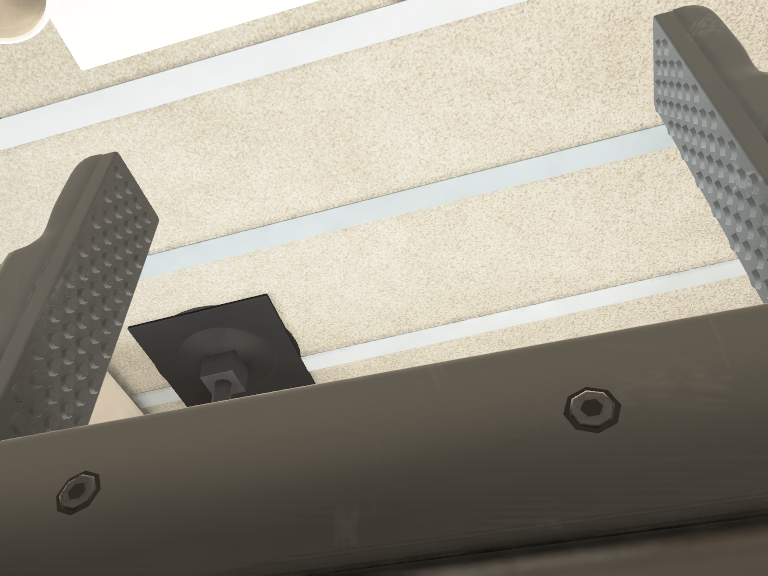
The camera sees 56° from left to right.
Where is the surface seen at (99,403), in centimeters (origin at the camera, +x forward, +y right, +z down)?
(203.8, -80.9, 32.8)

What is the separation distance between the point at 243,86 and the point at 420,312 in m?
0.83

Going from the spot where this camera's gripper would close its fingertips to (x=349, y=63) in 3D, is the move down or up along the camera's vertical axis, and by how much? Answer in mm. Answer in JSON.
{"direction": "up", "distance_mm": 445}

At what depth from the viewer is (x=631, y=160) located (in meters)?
1.74

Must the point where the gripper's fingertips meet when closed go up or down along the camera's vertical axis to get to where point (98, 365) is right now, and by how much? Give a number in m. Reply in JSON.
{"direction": "down", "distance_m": 0.048}

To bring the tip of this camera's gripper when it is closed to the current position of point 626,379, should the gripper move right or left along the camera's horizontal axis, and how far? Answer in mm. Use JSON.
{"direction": "right", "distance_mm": 23}

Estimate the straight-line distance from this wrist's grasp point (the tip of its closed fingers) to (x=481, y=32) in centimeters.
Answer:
145.1

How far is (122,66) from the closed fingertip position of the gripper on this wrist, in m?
1.52

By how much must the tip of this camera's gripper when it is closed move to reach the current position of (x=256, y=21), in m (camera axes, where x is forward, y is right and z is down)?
(1.304, -0.258, -0.507)

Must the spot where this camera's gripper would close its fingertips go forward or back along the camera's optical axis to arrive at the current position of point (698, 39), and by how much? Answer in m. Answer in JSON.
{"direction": "back", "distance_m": 0.028}

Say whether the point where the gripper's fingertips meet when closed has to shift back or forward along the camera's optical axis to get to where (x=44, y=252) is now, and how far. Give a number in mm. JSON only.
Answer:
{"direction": "back", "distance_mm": 21}

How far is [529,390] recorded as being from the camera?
0.216ft

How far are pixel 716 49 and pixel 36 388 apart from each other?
4.88 inches

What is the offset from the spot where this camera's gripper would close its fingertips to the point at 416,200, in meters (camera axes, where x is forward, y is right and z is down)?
(1.627, 0.081, -0.183)

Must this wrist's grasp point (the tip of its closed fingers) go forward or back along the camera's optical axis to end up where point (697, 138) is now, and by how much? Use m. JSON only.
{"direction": "back", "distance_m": 0.032}

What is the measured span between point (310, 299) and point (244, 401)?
6.346 feet

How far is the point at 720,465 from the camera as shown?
0.184ft

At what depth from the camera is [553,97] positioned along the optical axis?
1.61 meters

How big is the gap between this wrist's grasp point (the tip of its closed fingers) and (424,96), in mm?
1495

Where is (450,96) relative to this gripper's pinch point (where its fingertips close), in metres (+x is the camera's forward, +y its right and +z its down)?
(1.444, 0.149, -0.392)
